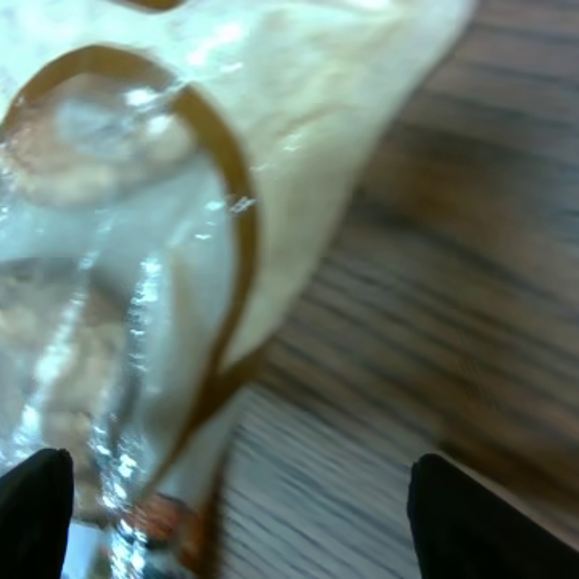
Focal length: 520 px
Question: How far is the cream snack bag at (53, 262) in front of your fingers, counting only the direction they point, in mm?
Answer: Roughly 41 millimetres ahead of the tips.

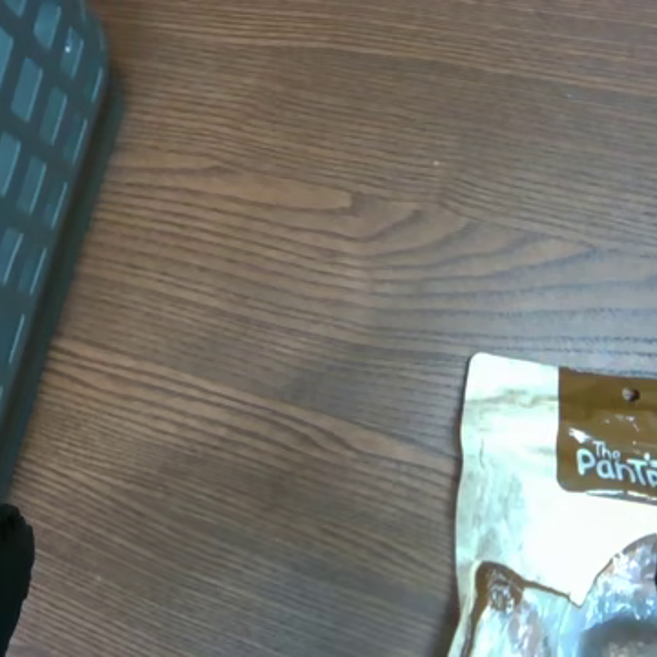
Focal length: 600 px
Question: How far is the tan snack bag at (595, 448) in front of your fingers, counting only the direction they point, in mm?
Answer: Roughly 158 millimetres ahead of the tips.

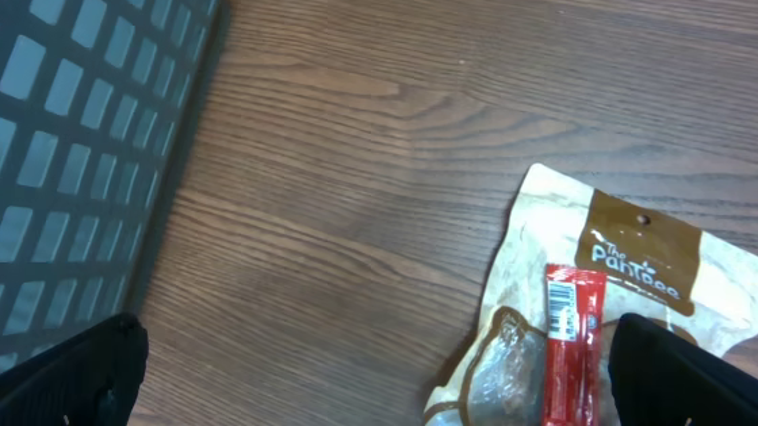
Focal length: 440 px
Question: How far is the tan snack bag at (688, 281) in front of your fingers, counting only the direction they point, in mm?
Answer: Roughly 139 millimetres ahead of the tips.

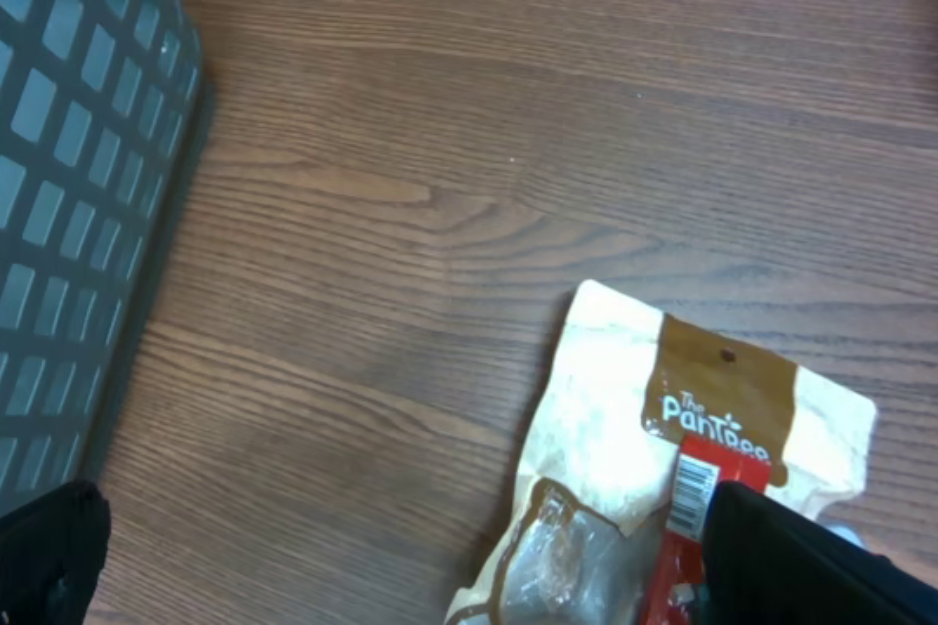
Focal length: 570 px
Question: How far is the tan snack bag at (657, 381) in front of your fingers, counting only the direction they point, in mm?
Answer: Roughly 163 millimetres ahead of the tips.

